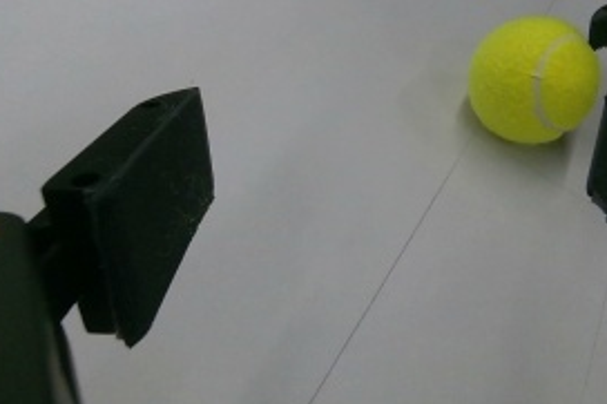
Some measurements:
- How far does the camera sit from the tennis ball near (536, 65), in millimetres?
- roughly 228 millimetres
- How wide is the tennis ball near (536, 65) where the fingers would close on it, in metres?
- roughly 0.063 metres
